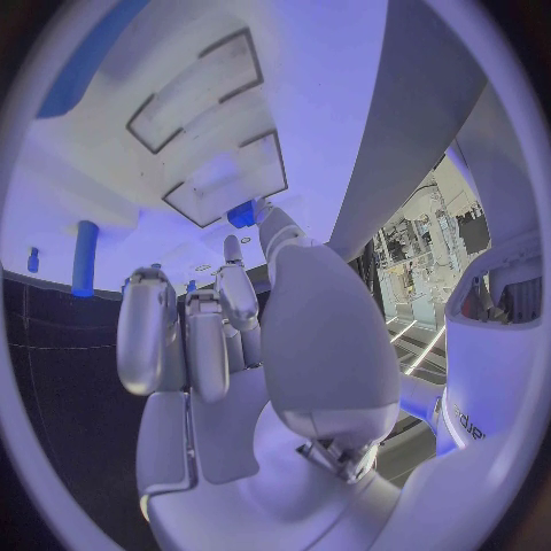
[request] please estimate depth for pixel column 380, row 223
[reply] 265 mm or so.
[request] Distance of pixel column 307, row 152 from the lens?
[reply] It's 94 mm away.
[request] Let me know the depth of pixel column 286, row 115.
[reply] Depth: 67 mm.
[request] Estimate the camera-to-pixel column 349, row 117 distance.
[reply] 71 mm from the camera.
